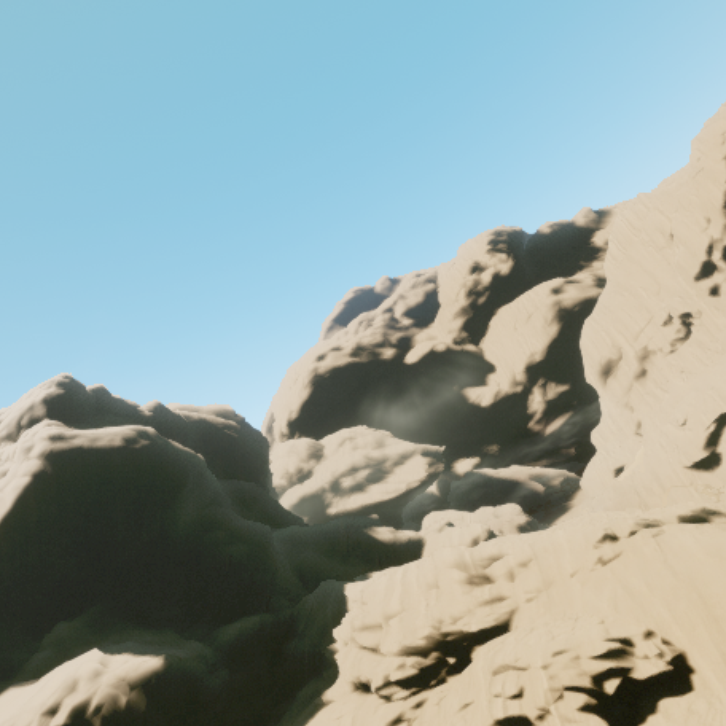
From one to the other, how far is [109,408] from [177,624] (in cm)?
3272

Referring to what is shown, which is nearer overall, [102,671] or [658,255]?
[102,671]

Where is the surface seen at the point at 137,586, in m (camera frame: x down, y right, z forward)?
(14.19, -14.55, 33.78)

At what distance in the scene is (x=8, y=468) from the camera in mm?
37872

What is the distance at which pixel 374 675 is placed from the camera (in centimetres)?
2163

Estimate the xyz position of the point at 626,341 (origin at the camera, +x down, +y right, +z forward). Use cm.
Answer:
(-327, 3612, 7125)

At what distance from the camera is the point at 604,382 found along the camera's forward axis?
258ft

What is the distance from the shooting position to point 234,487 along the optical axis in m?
54.4

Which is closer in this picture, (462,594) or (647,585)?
(647,585)

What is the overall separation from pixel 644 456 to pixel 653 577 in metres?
50.9

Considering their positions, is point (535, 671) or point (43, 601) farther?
point (43, 601)

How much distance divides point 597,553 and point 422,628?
7.81 m

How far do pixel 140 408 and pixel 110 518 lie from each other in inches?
1066

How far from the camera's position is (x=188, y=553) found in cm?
3754

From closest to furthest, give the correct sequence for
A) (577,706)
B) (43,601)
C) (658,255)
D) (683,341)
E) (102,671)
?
(577,706) < (102,671) < (43,601) < (683,341) < (658,255)

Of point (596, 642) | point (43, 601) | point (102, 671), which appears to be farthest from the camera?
point (43, 601)

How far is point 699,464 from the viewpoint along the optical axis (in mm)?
53191

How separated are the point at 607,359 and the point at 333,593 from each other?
59741 mm

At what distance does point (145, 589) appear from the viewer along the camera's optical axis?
3366 cm

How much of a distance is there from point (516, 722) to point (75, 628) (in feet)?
80.2

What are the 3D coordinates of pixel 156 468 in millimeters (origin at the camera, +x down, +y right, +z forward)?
(7962, -15915, 39592)

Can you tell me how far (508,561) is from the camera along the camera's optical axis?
24224mm

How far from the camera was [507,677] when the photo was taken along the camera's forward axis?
1824cm
